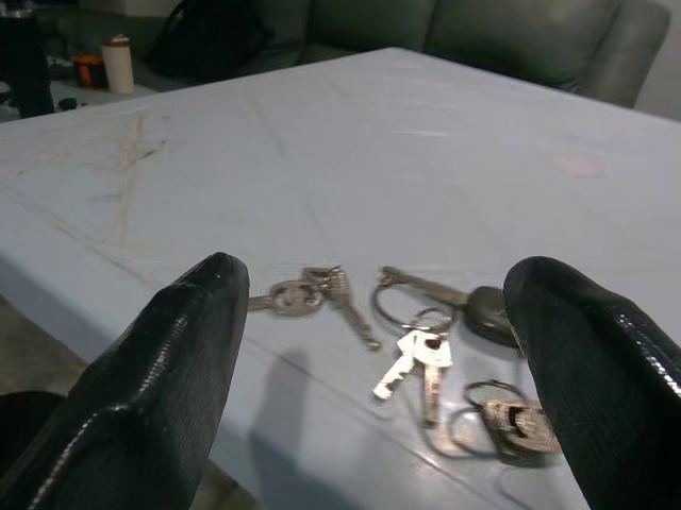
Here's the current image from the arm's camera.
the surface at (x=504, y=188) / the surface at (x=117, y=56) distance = 50 inches
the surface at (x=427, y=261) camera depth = 10 inches
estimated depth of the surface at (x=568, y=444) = 3 inches
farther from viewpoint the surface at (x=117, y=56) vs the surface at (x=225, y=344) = The surface at (x=117, y=56)
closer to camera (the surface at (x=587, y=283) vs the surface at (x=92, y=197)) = The surface at (x=587, y=283)
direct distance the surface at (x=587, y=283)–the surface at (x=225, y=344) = 3 inches
